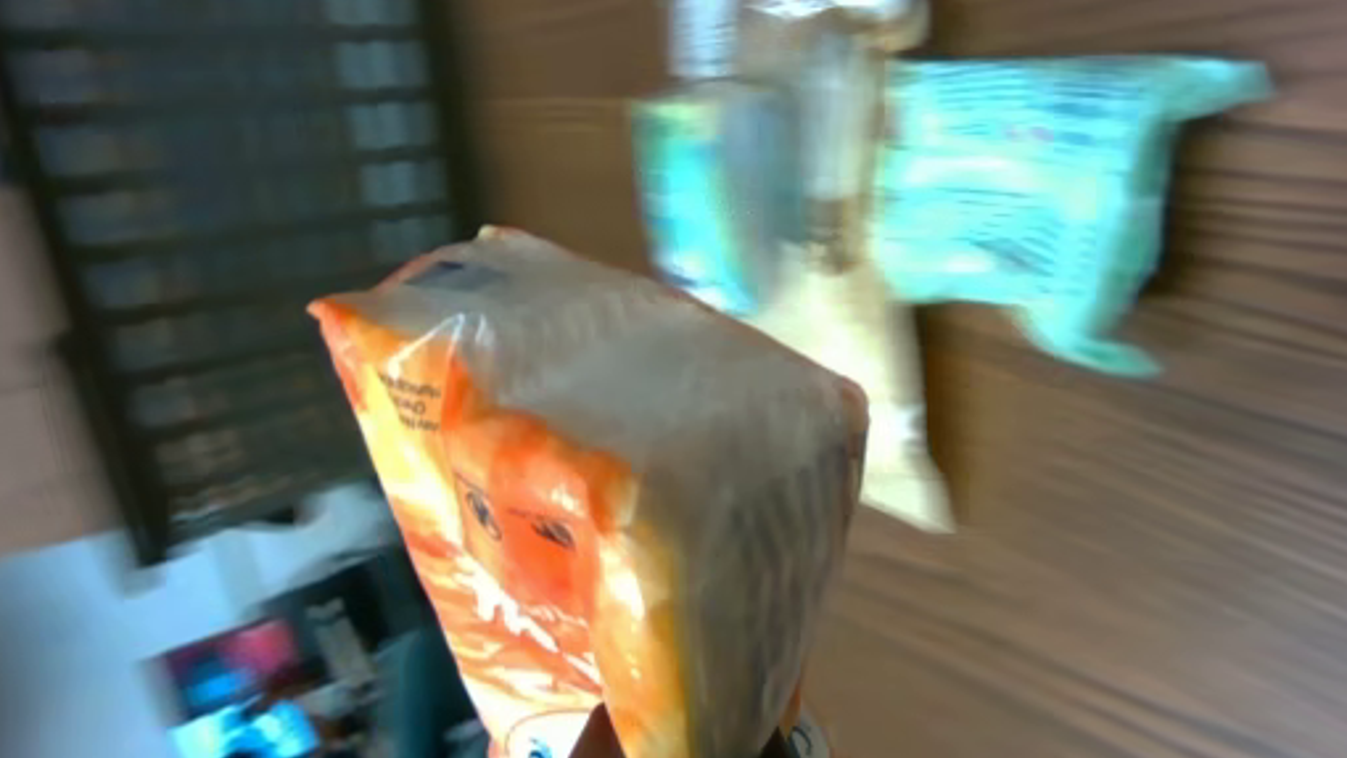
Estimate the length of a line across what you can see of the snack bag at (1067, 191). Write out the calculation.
True size ≈ 6.8 cm
Endpoints: (1049, 353), (1082, 59)
Size in pixels = √((1082 − 1049)² + (353 − 59)²) = 296 px
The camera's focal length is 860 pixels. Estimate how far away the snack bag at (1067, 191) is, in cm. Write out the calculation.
Depth = focal length × true size / size in pixels = 860 × 6.8 / 296 = 19.8 cm
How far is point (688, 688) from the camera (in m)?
0.074
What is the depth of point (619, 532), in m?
0.074
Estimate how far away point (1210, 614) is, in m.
0.229
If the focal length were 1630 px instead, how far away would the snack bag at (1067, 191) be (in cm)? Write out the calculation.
Depth = focal length × true size / size in pixels = 1630 × 6.8 / 296 = 37.4 cm
